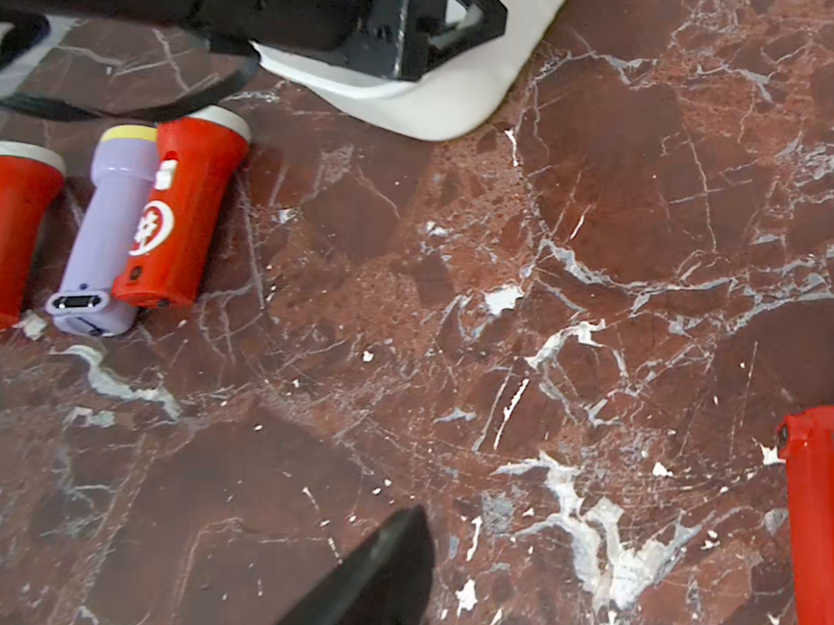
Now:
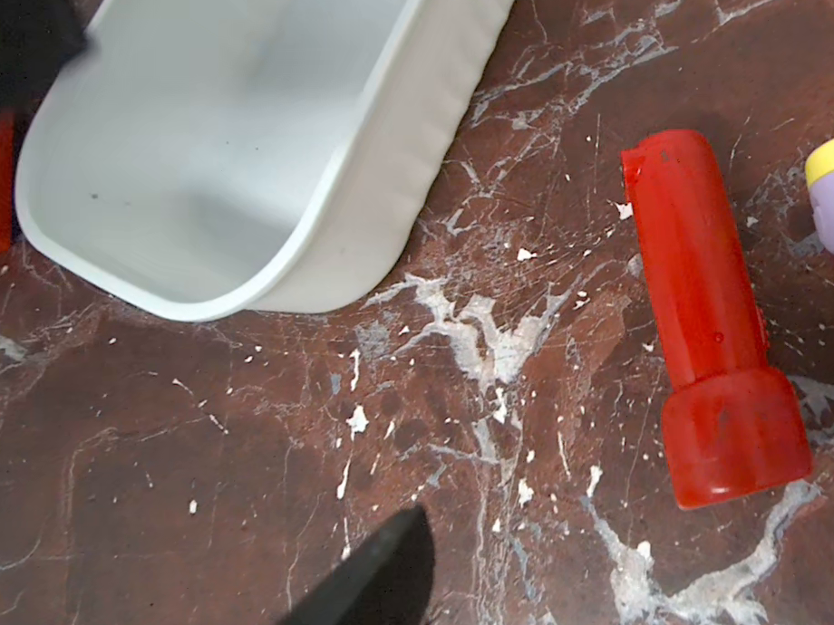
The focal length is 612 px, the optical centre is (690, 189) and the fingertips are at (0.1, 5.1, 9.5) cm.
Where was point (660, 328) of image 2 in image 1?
[798, 618]
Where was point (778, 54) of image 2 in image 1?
out of view
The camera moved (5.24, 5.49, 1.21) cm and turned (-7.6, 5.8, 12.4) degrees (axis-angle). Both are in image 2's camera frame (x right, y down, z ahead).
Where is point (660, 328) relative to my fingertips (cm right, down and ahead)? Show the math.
Match in image 1: (798, 618)
Lens distortion: small, but non-square pixels can throw off triangulation
Depth by eye ~ 21.3 cm
Right of the camera ~ -1.0 cm
Down from the camera ~ 4.5 cm
From the fingertips = (right, down, depth) - fingertips = (-1.0, 4.5, 21.3) - (0.1, 5.1, 9.5) = (-1.1, -0.6, 11.8) cm
Between the fingers? no
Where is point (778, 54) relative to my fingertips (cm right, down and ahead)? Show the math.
Match in image 1: out of view, so can't triangulate
Depth by eye ~ 26.7 cm
Right of the camera ~ 3.8 cm
Down from the camera ~ -5.5 cm
From the fingertips = (right, down, depth) - fingertips = (3.8, -5.5, 26.7) - (0.1, 5.1, 9.5) = (3.7, -10.6, 17.2) cm
Between the fingers? no
